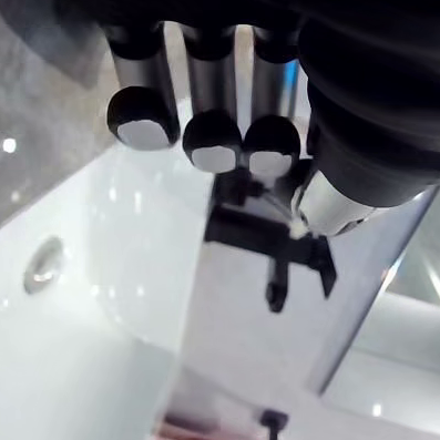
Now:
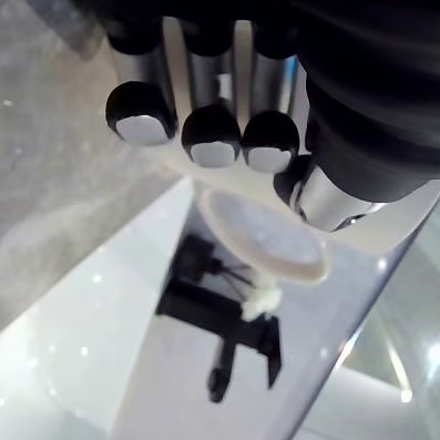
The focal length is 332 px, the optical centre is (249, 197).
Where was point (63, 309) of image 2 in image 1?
[118, 241]
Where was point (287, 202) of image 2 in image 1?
on the gripper
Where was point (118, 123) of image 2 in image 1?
on the gripper
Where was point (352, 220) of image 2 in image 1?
on the gripper
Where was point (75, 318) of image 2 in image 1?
[131, 248]
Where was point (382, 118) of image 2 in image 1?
on the gripper
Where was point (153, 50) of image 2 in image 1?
on the gripper
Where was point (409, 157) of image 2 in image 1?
on the gripper
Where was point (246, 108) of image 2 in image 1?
moved
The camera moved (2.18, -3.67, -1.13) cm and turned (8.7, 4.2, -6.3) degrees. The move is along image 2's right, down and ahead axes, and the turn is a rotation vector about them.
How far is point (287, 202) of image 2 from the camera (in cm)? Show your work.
Same point in image 1: it moves with the camera, so can't triangulate
Depth: about 11.7 cm
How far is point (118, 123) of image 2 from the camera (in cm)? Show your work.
Same point in image 1: it moves with the camera, so can't triangulate
Depth: about 10.0 cm
